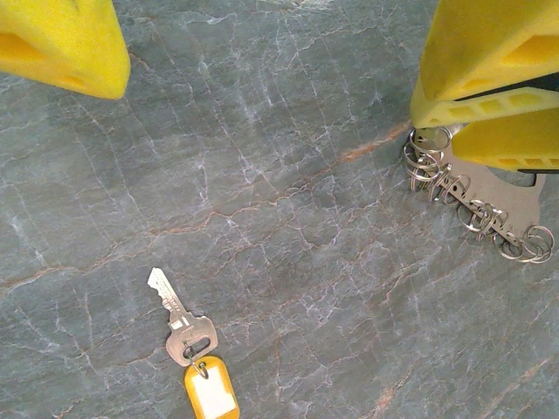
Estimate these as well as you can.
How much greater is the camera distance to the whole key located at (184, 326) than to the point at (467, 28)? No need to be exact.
approximately 0.10m
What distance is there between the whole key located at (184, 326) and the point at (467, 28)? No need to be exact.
approximately 0.16m
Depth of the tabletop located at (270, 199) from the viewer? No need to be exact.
approximately 0.18m
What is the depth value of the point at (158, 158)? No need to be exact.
approximately 0.15m
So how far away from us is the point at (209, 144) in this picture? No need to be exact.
approximately 0.16m
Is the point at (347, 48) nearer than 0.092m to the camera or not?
no
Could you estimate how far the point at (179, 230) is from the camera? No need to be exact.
approximately 0.16m
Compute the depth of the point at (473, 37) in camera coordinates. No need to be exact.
approximately 0.07m
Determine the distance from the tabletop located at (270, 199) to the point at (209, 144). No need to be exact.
approximately 0.04m
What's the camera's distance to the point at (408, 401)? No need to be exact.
approximately 0.24m
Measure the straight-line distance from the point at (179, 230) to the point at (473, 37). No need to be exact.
approximately 0.13m
